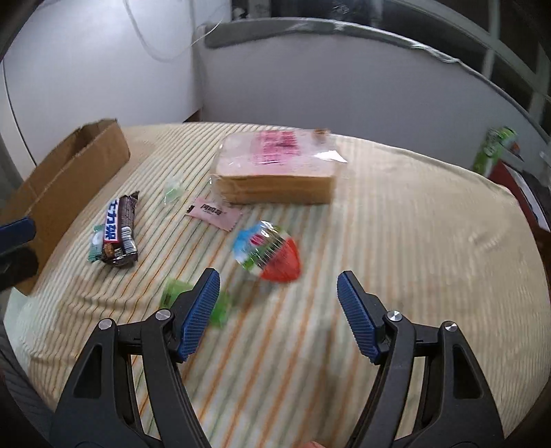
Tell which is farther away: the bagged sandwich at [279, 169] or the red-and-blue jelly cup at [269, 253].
Farther: the bagged sandwich

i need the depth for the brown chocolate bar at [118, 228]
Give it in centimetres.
Close to 14.7 cm.

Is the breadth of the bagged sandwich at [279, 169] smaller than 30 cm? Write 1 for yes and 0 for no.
1

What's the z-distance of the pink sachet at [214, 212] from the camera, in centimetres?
17.7 cm or so.

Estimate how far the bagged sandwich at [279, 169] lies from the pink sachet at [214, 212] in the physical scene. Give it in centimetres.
Best guess: 6.6 cm.

